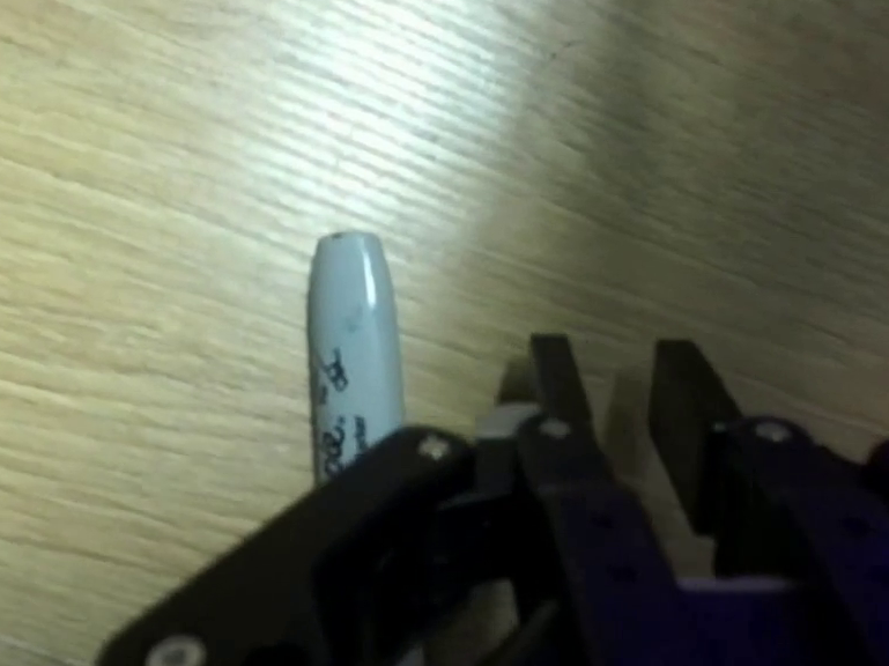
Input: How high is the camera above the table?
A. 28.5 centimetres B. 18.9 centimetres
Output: B
